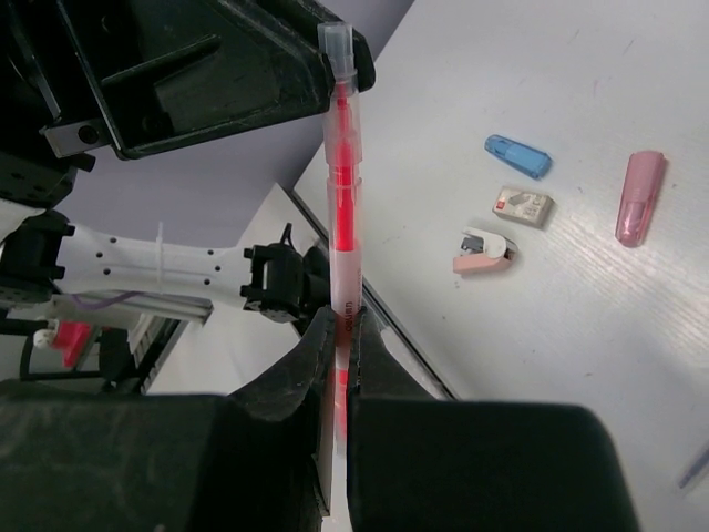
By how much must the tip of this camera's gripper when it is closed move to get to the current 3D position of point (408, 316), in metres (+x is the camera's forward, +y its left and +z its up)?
(0.382, -0.059, -0.046)

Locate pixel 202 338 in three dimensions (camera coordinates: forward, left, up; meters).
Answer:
(0.858, 0.321, -0.150)

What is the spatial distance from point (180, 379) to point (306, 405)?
909 millimetres

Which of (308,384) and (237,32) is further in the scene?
(237,32)

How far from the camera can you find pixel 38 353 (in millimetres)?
1590

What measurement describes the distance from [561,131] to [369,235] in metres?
0.28

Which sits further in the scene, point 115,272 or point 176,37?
point 115,272

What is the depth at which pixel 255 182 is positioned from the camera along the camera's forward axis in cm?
78.8

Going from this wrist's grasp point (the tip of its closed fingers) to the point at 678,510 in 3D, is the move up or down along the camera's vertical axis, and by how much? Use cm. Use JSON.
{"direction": "down", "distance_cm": 16.2}

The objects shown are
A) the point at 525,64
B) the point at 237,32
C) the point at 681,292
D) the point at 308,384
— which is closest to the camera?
the point at 308,384

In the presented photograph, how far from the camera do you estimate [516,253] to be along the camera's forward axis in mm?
455

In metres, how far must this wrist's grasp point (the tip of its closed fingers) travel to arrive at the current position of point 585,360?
0.32

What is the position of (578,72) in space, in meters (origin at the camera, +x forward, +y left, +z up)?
(0.460, -0.229, 0.203)

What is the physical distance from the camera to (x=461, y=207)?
51.9 cm

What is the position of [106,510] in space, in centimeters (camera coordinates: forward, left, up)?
(2.9, 1.8, -1.7)

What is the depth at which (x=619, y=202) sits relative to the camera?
396 millimetres

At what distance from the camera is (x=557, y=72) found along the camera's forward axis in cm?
47.6

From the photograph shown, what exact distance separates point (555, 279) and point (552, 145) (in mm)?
147

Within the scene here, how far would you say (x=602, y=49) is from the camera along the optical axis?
44.8 cm

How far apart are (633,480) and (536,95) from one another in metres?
0.39

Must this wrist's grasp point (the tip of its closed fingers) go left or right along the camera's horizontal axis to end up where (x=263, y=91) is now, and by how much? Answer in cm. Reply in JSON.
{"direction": "left", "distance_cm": 2.0}

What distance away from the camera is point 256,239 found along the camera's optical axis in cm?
80.2

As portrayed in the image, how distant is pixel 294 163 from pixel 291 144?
0.04 metres

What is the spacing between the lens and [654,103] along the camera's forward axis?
399 millimetres

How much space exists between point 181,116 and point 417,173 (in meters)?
0.47

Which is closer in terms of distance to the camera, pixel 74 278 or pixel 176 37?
pixel 176 37

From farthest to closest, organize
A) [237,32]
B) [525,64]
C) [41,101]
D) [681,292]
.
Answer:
[525,64]
[681,292]
[41,101]
[237,32]
